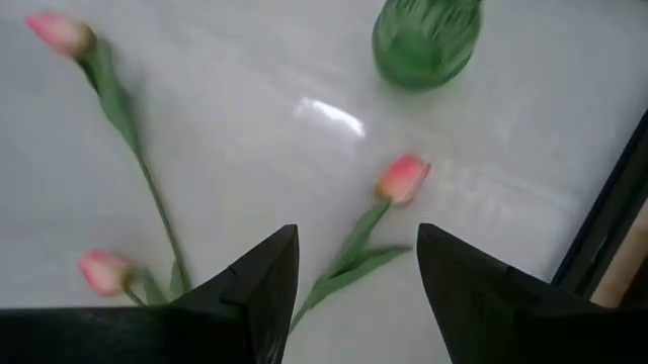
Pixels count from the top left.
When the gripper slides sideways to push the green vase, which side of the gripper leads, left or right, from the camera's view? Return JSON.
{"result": "right"}

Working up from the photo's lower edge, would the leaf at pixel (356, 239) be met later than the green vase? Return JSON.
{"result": "no"}

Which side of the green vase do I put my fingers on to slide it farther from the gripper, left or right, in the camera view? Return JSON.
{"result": "left"}

